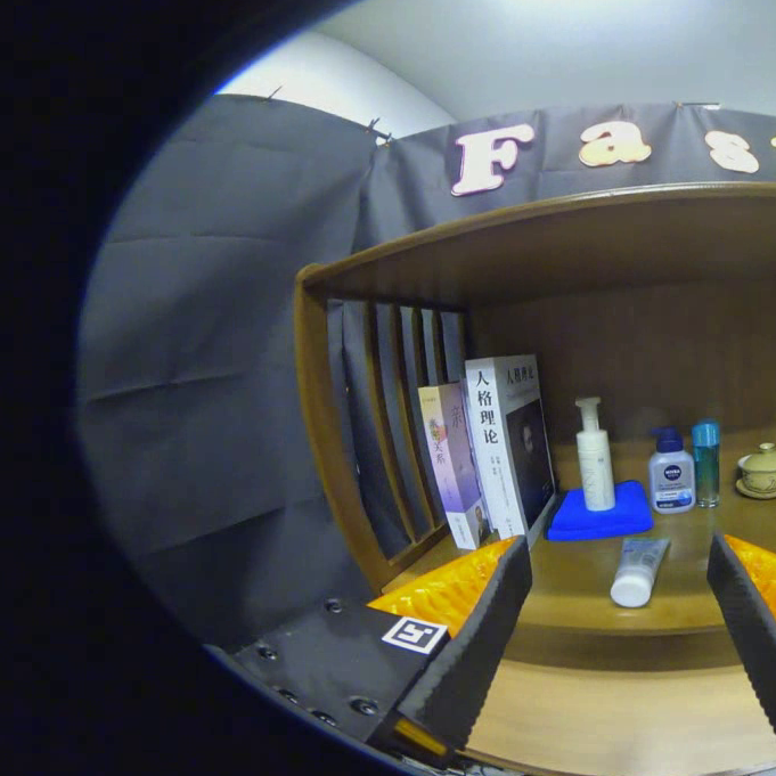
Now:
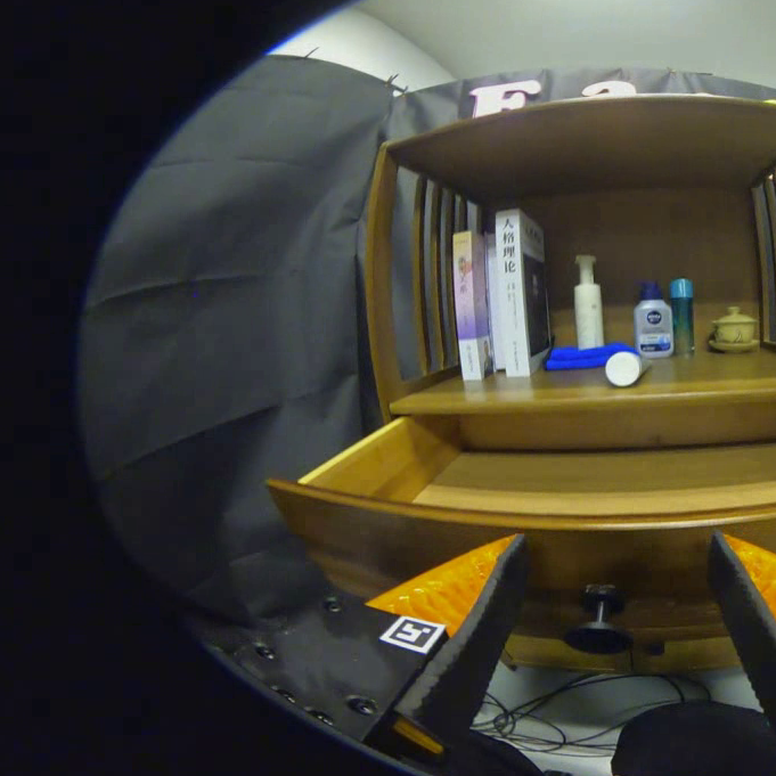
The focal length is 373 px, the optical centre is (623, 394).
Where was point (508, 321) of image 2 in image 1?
[498, 499]
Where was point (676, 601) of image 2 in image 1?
out of view
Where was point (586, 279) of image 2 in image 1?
[590, 426]
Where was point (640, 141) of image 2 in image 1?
[648, 246]
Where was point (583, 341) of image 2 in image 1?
[591, 498]
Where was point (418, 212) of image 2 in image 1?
[371, 352]
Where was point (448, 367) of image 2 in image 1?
[437, 528]
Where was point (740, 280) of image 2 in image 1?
[773, 398]
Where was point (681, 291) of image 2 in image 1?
[706, 437]
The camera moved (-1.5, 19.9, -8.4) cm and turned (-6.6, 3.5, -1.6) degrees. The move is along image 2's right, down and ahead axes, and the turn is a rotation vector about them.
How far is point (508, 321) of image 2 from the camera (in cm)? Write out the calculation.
Match in image 1: (498, 499)
Lens distortion: too large to triangulate
Depth: about 48.2 cm
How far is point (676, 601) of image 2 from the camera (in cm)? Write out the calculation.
Match in image 1: out of view, so can't triangulate
Depth: about 15.7 cm
